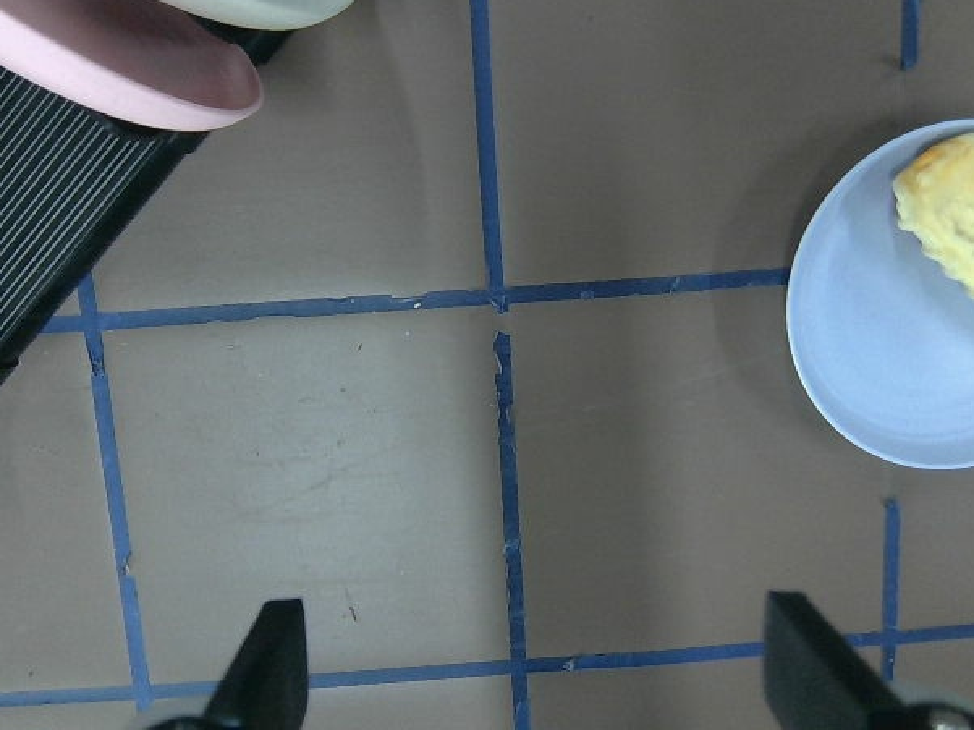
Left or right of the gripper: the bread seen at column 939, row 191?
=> right
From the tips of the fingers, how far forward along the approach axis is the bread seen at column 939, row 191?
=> 25.6 centimeters
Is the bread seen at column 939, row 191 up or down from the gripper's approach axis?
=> up
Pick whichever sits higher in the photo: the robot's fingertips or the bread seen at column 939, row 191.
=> the bread seen at column 939, row 191
